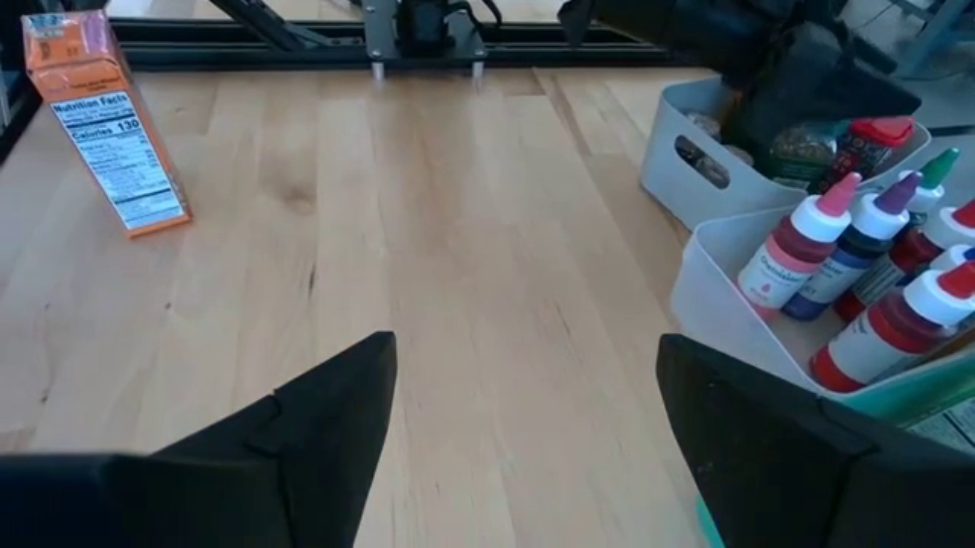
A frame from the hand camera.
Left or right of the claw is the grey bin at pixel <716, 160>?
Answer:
right
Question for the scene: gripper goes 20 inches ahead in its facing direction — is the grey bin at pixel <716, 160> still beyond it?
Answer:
no
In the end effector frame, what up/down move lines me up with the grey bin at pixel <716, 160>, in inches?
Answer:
0.2 inches up
